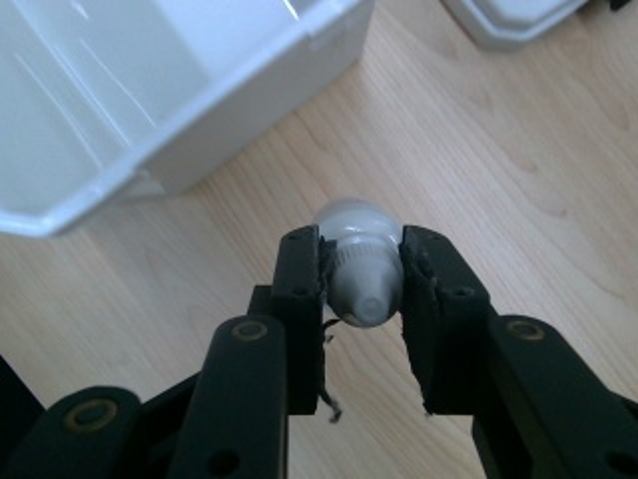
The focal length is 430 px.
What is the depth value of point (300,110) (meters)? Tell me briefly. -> Looking through the camera, point (300,110) is about 0.258 m away.
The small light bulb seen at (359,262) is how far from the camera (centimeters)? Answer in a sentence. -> Looking through the camera, the small light bulb seen at (359,262) is about 9.7 cm away.
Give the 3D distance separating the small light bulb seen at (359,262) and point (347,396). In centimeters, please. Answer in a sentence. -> Taking depth into account, the small light bulb seen at (359,262) and point (347,396) are 20.6 cm apart.
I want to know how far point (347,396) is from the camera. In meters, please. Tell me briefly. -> Looking through the camera, point (347,396) is about 0.279 m away.
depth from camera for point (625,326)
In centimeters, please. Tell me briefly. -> The camera sees point (625,326) at a depth of 26.4 cm.
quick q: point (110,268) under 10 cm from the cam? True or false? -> false
